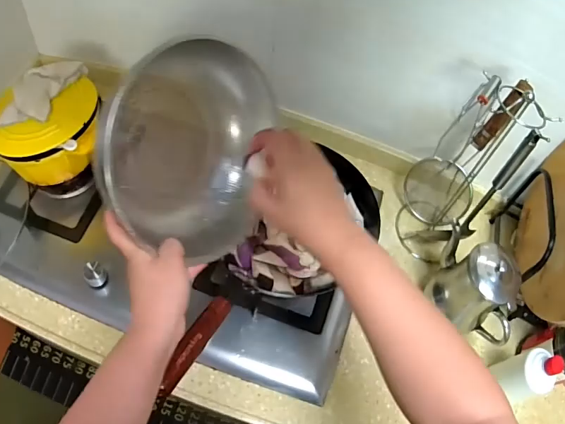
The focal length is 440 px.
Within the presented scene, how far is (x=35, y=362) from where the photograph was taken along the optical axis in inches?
52.64

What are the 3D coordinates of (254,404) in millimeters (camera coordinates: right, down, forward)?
(-42, 303, 642)

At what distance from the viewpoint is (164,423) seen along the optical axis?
1329 millimetres

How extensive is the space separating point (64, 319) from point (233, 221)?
0.37m

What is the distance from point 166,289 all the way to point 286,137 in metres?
0.19

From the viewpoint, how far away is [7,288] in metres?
0.67

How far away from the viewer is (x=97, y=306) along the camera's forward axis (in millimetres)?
701

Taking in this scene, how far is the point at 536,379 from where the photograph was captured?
1.897ft

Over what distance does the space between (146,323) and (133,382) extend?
5.6 centimetres

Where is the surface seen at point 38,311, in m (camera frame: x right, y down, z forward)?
(-0.432, 0.165, 0.672)

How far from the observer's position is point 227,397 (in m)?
0.64

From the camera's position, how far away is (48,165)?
0.64 m

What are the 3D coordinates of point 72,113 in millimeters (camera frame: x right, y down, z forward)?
(-343, -175, 655)

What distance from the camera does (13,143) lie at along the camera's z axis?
602 millimetres

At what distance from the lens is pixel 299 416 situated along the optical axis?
2.115ft
